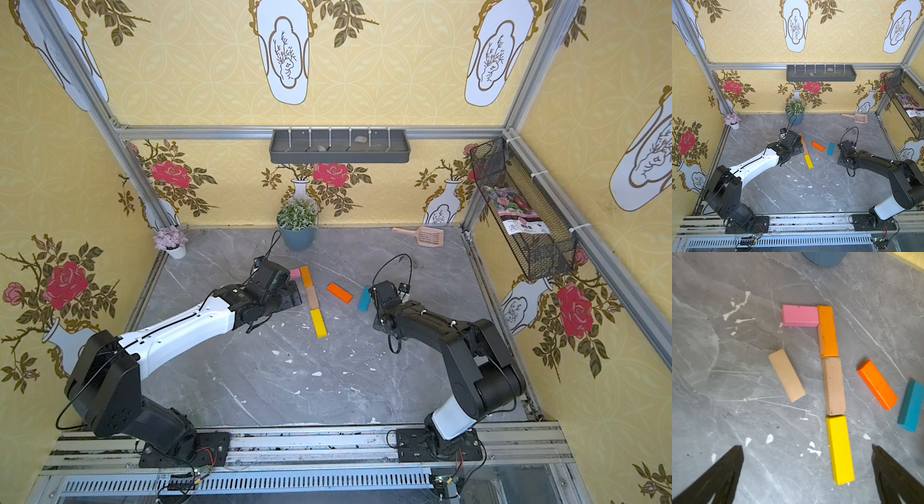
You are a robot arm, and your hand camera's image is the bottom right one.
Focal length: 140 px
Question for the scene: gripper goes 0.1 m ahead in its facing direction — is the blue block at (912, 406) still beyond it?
yes
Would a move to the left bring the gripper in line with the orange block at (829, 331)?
no
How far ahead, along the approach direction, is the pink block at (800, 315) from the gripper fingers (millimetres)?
186
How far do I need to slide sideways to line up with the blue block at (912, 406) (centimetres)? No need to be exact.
21 to the right
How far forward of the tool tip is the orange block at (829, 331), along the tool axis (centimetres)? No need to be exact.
19
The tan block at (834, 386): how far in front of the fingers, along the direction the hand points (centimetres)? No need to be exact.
13
